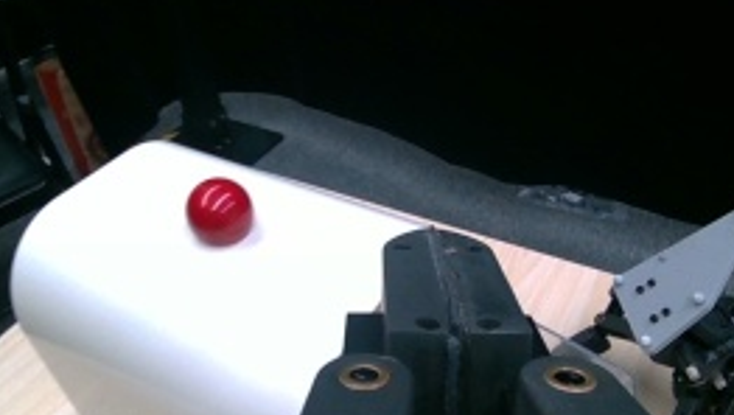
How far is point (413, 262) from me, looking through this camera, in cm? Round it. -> 11 centimeters.
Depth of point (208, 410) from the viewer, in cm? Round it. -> 22 centimeters.
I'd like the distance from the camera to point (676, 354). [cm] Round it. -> 31 centimeters.
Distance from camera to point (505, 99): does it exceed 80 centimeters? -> Yep.
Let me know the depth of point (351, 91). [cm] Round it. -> 158 centimeters.
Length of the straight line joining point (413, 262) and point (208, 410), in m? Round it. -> 0.14 meters.
